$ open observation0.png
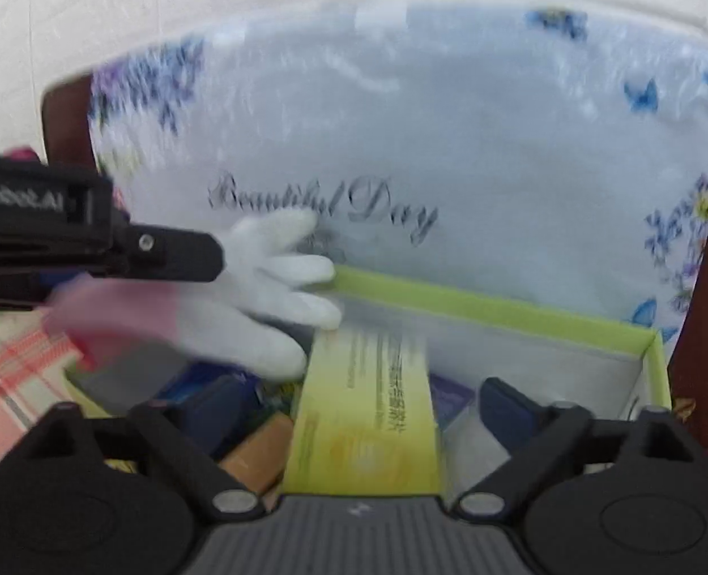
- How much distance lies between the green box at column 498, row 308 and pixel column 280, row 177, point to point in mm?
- 157 millimeters
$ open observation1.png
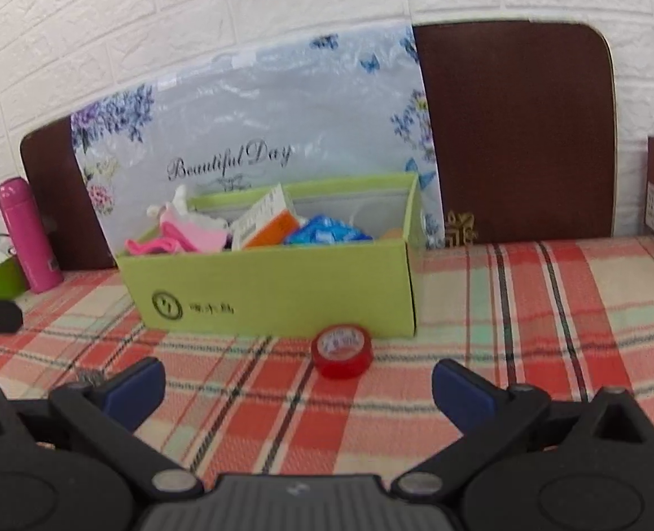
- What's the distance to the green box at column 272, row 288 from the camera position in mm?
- 338 millimeters
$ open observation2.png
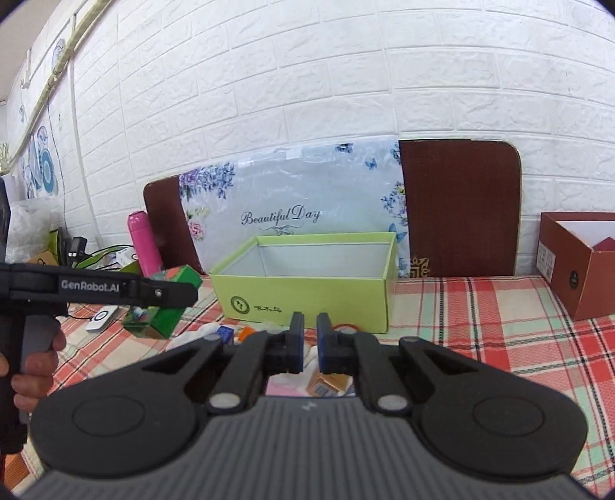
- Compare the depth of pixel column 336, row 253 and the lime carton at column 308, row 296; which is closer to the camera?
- the lime carton at column 308, row 296
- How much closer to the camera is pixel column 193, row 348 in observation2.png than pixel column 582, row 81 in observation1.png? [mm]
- 264 millimeters
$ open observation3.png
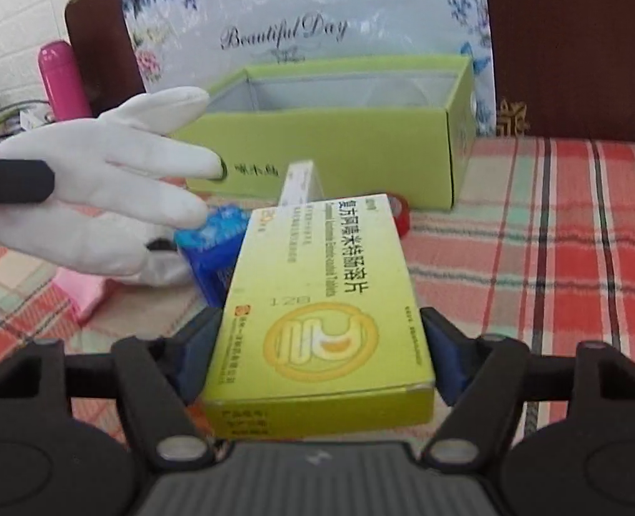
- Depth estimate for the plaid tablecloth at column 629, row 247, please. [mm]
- 288 millimeters
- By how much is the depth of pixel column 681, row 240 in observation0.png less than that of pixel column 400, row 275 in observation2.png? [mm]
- 340 millimeters
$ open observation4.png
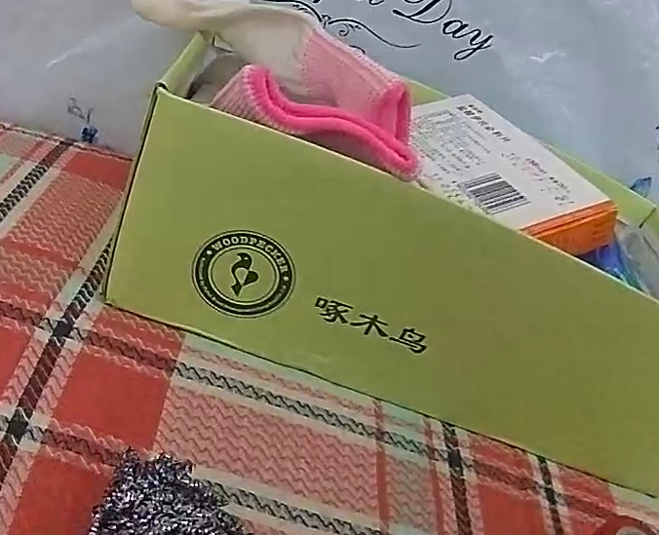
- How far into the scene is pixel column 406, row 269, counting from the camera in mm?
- 254 millimeters
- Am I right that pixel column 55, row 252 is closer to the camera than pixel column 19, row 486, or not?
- no
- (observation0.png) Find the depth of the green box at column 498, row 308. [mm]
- 220 millimeters
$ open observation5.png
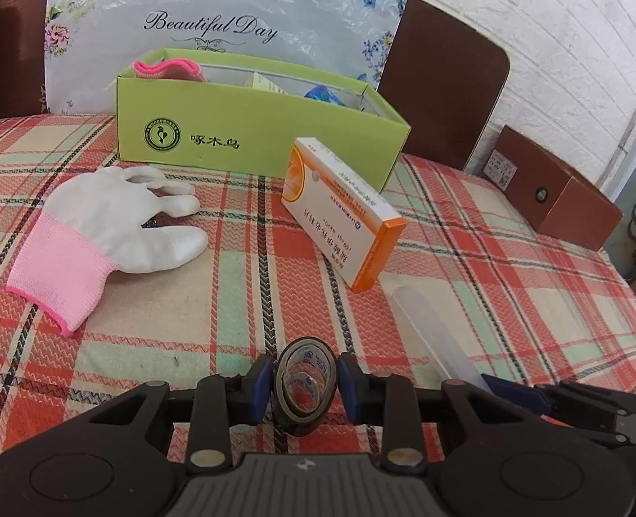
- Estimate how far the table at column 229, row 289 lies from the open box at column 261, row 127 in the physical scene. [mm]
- 157 millimeters
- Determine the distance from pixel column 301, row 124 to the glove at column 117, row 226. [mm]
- 184 millimeters
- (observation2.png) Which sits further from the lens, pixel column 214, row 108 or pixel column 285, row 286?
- pixel column 214, row 108
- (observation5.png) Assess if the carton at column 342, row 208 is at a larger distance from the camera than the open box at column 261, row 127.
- no
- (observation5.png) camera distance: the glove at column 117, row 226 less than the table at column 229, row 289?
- yes
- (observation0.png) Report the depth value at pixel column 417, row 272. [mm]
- 250 millimeters
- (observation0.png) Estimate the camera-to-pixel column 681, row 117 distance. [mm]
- 146 millimeters
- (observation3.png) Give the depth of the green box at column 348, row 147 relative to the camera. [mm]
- 364 millimeters
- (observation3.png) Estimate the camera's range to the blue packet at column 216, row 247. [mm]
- 294 millimeters
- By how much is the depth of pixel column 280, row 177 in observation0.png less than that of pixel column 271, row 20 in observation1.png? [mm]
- 150 millimeters
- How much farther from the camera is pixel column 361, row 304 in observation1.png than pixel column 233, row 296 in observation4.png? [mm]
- 65 millimeters
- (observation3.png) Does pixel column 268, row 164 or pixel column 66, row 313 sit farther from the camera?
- pixel column 268, row 164
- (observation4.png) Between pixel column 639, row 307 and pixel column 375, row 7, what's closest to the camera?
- pixel column 639, row 307
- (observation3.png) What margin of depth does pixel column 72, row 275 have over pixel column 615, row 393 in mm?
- 282 millimeters
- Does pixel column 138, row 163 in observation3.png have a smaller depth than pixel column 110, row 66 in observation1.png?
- yes
